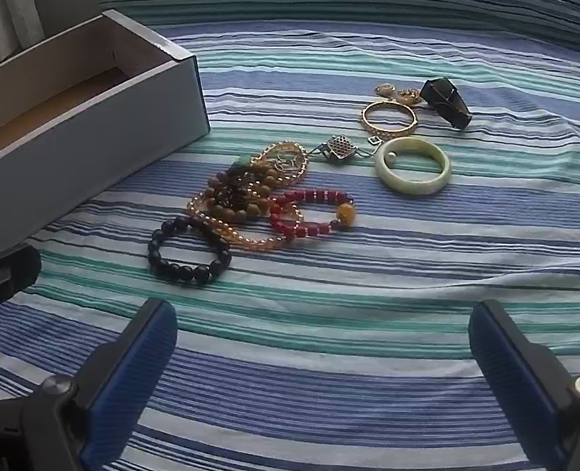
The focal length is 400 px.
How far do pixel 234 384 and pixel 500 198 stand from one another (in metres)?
0.293

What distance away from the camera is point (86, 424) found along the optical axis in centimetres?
7.2

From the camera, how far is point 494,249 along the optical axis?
12.52 inches

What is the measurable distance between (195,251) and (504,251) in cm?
26.9

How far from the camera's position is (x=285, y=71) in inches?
21.16

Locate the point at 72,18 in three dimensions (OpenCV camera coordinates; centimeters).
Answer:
(-53.9, -49.9, 76.1)

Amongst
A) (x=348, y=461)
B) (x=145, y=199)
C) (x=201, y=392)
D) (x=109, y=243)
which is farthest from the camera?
(x=145, y=199)

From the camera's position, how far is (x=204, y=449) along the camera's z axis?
237mm

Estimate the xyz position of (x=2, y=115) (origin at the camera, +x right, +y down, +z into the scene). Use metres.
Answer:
(-0.474, -0.175, 0.511)

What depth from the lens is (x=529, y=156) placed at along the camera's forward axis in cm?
39.0

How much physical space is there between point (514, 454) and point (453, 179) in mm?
267

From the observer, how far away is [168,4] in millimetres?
692

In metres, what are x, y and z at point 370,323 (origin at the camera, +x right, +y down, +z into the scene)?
(0.058, 0.066, 0.289)

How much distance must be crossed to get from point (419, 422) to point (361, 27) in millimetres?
627

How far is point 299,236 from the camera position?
341mm

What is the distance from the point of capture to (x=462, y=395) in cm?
24.5

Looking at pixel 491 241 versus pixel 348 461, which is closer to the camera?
pixel 348 461

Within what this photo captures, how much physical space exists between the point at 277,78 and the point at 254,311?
1.151ft

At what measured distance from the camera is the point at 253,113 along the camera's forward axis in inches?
18.62

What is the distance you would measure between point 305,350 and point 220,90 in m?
0.378

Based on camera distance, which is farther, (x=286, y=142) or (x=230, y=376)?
(x=286, y=142)

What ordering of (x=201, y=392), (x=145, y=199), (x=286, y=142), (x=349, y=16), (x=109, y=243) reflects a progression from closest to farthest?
(x=201, y=392) → (x=109, y=243) → (x=145, y=199) → (x=286, y=142) → (x=349, y=16)
